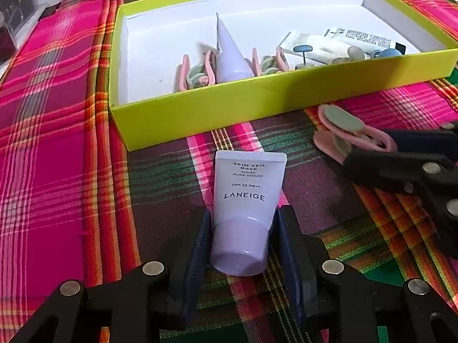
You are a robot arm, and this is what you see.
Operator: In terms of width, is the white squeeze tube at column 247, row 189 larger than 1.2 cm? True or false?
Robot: True
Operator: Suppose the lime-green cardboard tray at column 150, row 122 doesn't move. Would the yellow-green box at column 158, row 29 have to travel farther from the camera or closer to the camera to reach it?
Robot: Closer
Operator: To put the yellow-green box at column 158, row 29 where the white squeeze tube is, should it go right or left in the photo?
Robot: Right
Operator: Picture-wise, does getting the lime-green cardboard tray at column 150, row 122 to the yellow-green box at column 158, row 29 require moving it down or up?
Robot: Up
